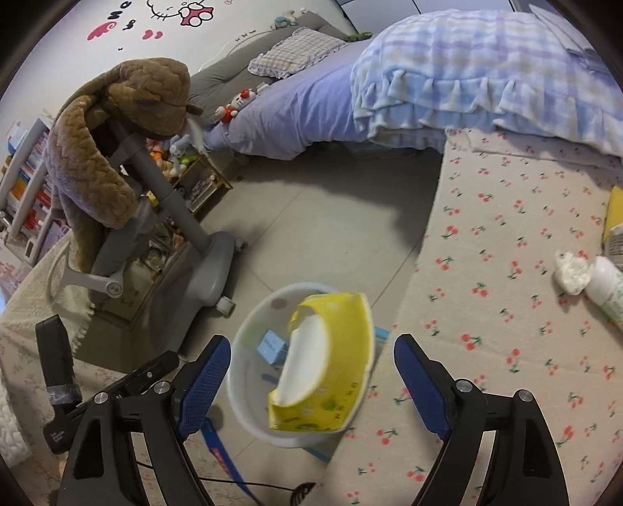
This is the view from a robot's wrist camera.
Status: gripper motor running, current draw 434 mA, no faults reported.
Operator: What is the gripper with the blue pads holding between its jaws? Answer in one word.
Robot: Nothing
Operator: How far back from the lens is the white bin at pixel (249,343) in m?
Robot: 0.305
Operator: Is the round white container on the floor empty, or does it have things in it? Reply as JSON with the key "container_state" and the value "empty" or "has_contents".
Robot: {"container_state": "has_contents"}
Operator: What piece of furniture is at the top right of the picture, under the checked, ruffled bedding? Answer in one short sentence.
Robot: It is a bed.
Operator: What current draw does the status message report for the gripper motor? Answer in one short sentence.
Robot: The gripper motor is drawing 434 mA.
